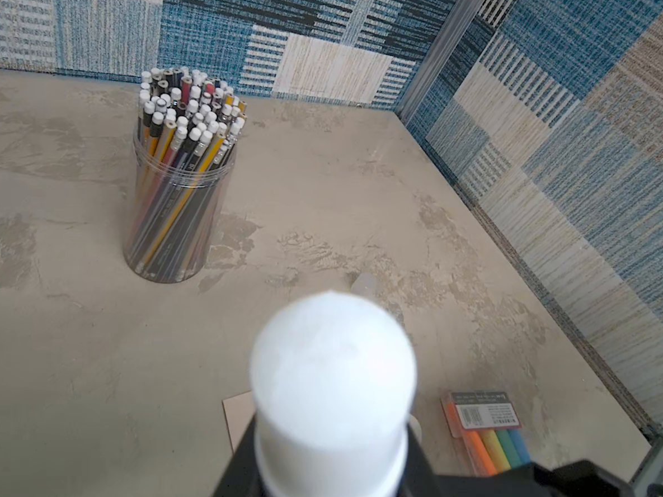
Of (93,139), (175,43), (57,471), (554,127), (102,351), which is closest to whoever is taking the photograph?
(57,471)

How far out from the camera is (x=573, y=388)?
55.9 cm

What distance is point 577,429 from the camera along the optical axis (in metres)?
0.518

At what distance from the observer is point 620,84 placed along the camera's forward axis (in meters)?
0.560

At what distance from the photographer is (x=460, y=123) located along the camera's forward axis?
0.799 m

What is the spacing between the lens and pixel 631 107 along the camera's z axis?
554mm

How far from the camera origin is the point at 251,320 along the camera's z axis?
16.02 inches

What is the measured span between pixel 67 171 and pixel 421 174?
0.579 meters

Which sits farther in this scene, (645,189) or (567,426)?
(645,189)

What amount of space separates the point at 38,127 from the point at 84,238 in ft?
0.541

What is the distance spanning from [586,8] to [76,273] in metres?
0.789

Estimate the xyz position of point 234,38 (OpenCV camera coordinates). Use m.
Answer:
(-0.162, -0.326, 0.593)

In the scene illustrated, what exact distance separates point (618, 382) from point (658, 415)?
2.29 inches

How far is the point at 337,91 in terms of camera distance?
0.774 meters

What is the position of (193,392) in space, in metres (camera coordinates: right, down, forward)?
(-0.122, 0.117, 0.344)

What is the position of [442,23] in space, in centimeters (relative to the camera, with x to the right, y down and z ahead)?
(23.6, -45.1, 76.2)

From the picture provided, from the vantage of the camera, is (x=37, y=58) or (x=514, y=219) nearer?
(x=37, y=58)

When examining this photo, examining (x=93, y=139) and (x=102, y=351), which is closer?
(x=102, y=351)

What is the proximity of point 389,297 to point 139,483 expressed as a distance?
32.3 cm

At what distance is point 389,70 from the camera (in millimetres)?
793

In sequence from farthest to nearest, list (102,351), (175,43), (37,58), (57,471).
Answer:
(175,43) → (37,58) → (102,351) → (57,471)

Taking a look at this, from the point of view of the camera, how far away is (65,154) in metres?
0.425

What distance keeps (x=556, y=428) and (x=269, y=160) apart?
515 mm
